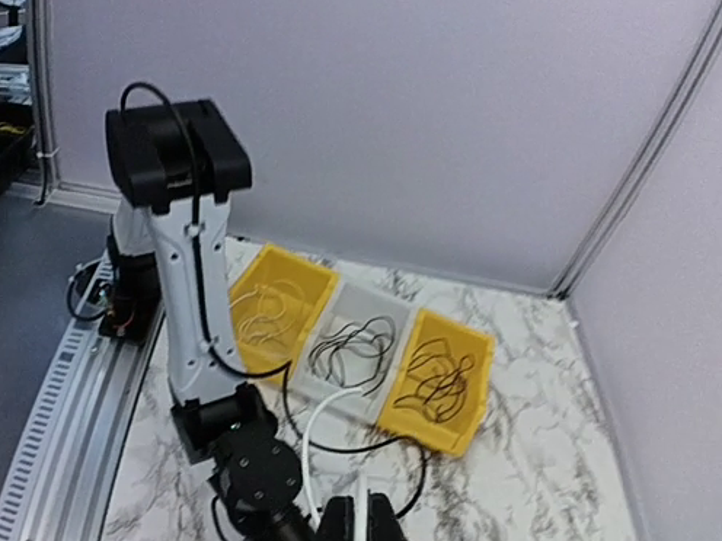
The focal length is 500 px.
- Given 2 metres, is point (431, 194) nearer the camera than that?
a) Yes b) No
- a
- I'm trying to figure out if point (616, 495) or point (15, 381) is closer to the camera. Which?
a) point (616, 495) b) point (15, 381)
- b
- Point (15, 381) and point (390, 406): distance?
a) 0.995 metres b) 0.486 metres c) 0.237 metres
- b
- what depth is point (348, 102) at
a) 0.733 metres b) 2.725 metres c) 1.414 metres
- a
